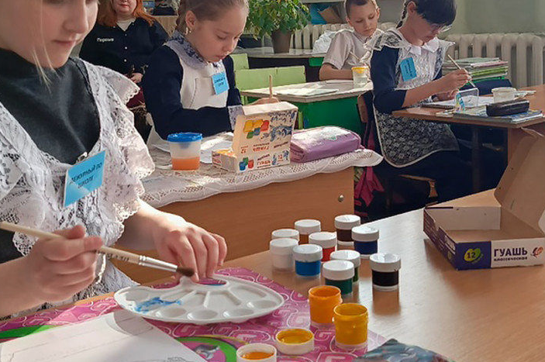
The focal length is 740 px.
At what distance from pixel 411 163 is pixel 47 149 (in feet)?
7.53

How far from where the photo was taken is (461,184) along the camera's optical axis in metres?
3.17

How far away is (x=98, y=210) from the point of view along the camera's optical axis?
47.0 inches

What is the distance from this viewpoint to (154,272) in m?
1.75

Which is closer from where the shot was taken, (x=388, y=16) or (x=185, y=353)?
(x=185, y=353)

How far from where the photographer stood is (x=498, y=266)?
114 centimetres

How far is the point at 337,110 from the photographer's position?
11.9 ft

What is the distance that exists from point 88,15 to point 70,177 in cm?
24

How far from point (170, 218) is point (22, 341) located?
342mm

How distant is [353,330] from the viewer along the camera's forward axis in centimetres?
88

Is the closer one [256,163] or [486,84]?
[256,163]

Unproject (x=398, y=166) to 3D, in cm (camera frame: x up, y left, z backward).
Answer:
(7, -55, -322)

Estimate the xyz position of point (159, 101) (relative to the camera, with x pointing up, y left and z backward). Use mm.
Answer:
(257, 365, -2399)

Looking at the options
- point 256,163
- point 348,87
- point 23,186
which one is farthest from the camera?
point 348,87

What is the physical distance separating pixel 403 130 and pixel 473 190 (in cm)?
39

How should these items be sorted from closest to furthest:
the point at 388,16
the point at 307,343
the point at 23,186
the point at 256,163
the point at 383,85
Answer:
the point at 307,343 → the point at 23,186 → the point at 256,163 → the point at 383,85 → the point at 388,16

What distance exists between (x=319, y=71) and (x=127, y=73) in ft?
3.88

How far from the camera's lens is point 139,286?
107 cm

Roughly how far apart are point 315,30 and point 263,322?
5.03 meters

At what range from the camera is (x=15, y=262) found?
888 millimetres

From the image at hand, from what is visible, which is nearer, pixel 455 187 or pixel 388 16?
pixel 455 187

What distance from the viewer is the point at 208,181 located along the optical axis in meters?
1.87

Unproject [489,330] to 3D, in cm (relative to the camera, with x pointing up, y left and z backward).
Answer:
(-18, -27, -93)
